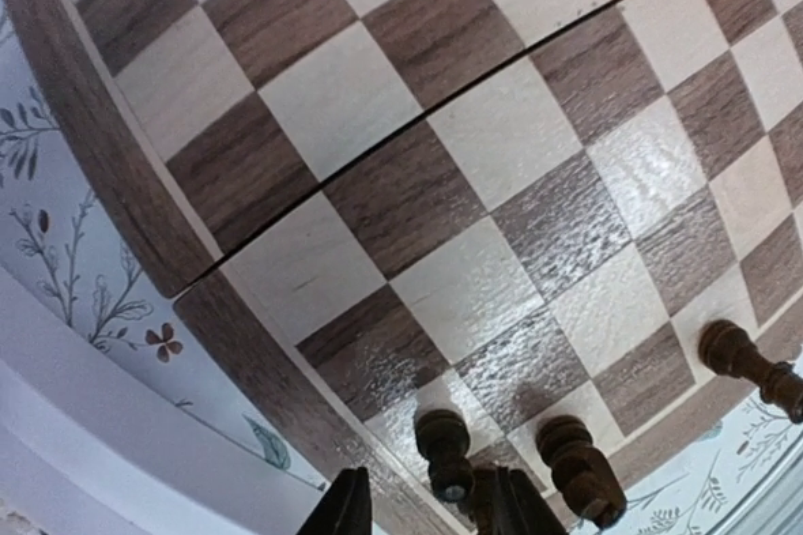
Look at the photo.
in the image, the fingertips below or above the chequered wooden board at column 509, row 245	Below.
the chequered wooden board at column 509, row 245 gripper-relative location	0.019 meters right, 0.038 meters up and 0.045 meters forward.
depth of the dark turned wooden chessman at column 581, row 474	0.106 meters.
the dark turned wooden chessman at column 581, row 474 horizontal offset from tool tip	0.038 meters right.
